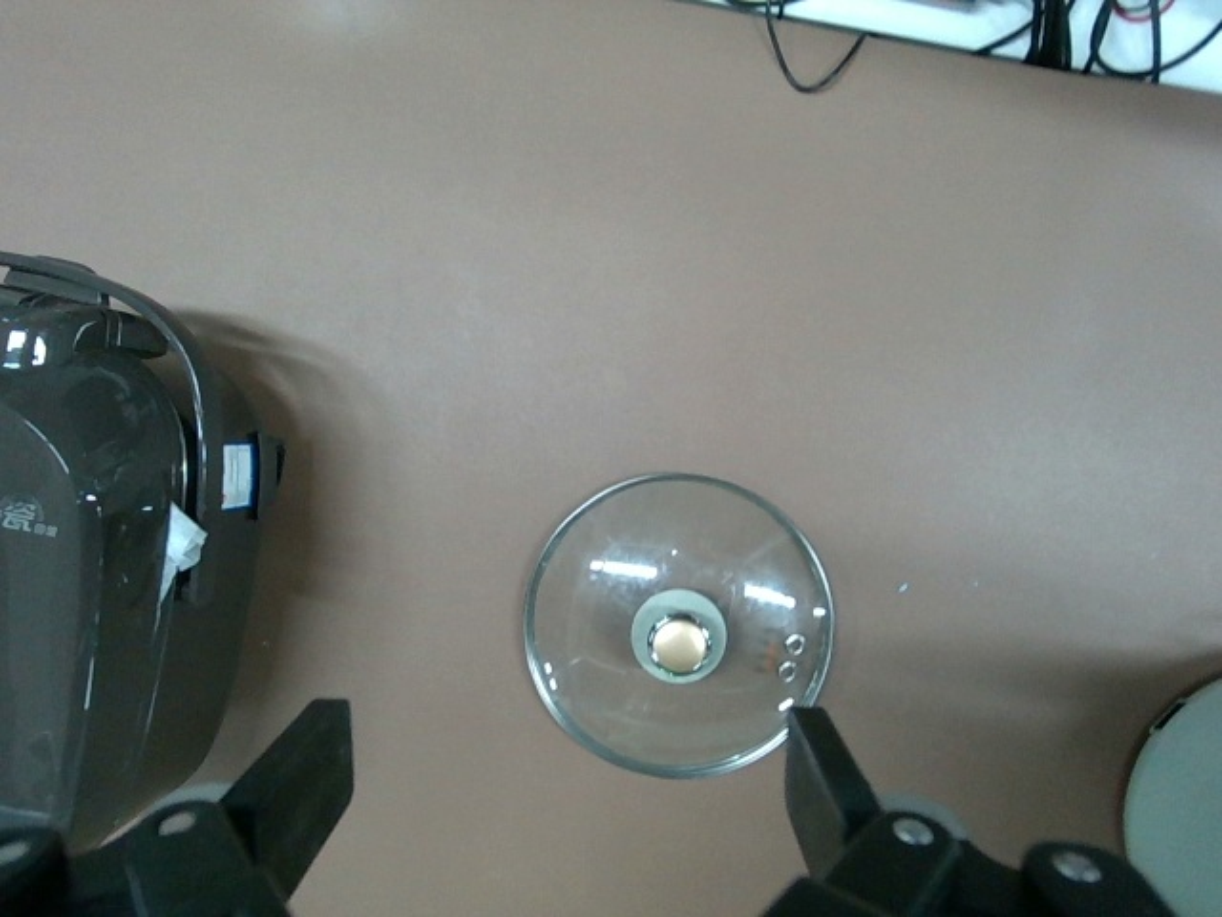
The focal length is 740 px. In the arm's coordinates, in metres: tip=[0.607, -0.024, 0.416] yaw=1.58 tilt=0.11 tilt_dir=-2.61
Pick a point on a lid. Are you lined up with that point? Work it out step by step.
Lid: pixel (680, 600)
Going straight down, the gripper lands at: (636, 550)
Offset right in the image ≈ 0.033 m
Offset up in the image ≈ -0.034 m
Image right, in the arm's axes = (cos(yaw), sin(yaw)) = (cos(1.58), sin(1.58)) = (-0.009, 1.000)
Image up, in the arm's axes = (-sin(yaw), cos(yaw)) = (-1.000, -0.009)
Move = offset right · image right + offset up · image up = 0.033 · (-0.009, 1.000) + (-0.034) · (-1.000, -0.009) = (0.034, 0.033) m
New position = tip + move = (0.607, -0.024) + (0.034, 0.033) = (0.641, 0.009) m
Distance to move = √(0.034² + 0.033²) = 0.047 m
Lined up (within 0.02 m)? 0.047 ≥ 0.02, so no
